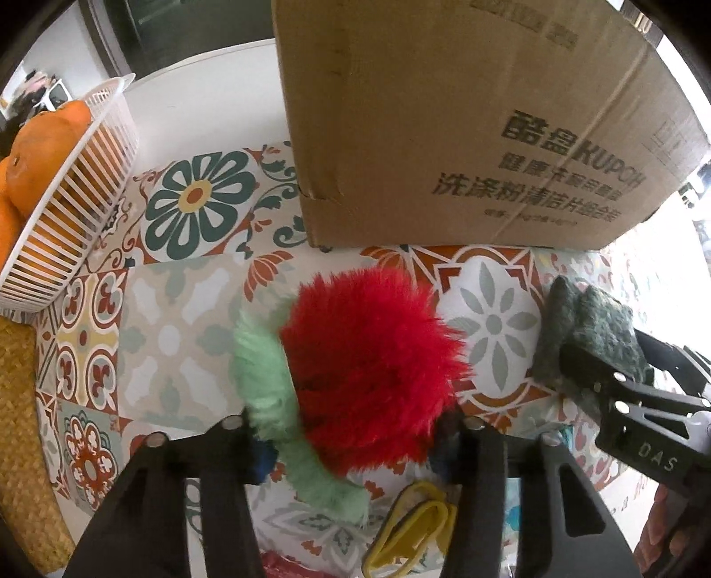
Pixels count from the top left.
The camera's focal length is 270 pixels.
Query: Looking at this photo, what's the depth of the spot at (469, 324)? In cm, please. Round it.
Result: 14
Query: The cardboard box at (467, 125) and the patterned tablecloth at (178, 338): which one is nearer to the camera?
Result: cardboard box
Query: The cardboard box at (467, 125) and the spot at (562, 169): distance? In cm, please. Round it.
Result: 5
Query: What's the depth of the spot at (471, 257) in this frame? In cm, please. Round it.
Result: 15
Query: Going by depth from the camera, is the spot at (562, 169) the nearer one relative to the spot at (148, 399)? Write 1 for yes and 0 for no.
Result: 1
